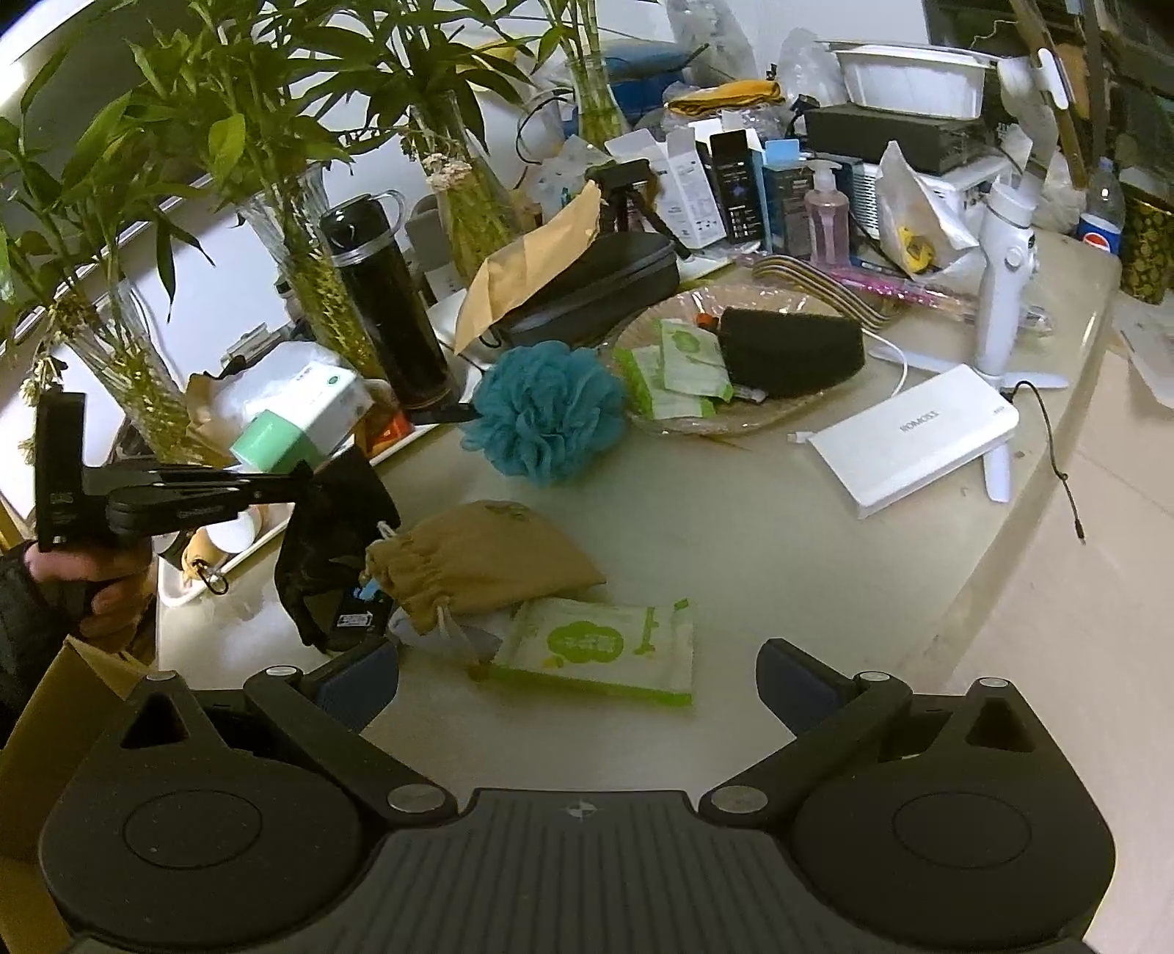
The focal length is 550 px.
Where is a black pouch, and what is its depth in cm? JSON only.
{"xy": [785, 352], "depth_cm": 40.3}
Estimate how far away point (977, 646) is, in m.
0.306
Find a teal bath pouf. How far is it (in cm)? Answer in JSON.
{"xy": [543, 410], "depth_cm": 38.9}
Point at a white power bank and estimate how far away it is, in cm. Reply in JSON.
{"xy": [916, 439], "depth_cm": 33.4}
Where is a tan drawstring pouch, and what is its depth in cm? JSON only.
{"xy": [483, 565], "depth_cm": 31.5}
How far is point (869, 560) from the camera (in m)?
0.320
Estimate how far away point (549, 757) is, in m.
0.287
